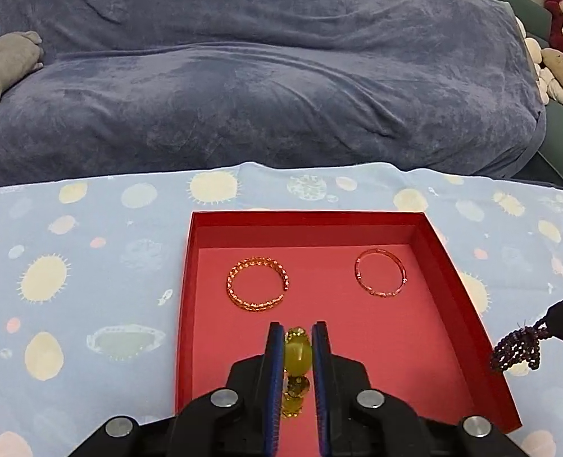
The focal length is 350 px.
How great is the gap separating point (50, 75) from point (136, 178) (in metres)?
0.797

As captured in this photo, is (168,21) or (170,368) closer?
(170,368)

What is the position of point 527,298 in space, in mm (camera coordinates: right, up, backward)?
(289, -80, -326)

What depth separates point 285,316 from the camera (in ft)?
0.978

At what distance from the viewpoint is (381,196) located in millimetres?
438

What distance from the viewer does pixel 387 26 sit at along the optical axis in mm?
1051

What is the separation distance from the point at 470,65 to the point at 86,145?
126.4 cm

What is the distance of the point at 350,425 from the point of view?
0.067 metres

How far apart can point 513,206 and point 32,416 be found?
65.4cm

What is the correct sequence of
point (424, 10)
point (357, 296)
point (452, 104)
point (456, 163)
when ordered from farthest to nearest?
point (424, 10) > point (456, 163) > point (452, 104) > point (357, 296)

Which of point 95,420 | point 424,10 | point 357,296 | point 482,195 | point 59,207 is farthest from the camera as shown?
point 424,10

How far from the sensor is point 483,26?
1018mm

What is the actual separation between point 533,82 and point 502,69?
0.173 meters

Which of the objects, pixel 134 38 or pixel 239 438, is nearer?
pixel 239 438

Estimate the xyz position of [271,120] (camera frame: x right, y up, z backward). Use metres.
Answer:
(-0.027, 0.263, -0.814)

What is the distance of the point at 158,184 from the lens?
1.381ft

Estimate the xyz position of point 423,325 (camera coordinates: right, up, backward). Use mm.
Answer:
(134, -91, -298)

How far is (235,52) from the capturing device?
938mm

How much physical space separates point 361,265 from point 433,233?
0.269 feet

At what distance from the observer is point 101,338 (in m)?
0.263

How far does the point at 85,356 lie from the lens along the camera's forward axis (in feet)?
0.812

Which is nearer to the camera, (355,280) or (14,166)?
(355,280)

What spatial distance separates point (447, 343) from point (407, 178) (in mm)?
263
